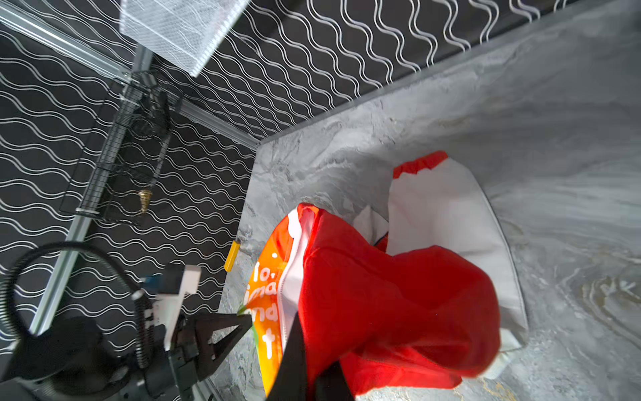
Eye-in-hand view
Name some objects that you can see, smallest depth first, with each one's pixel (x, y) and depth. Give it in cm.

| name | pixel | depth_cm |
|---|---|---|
| black wire basket | [114, 178] | 61.8 |
| yellow plastic object | [232, 255] | 72.8 |

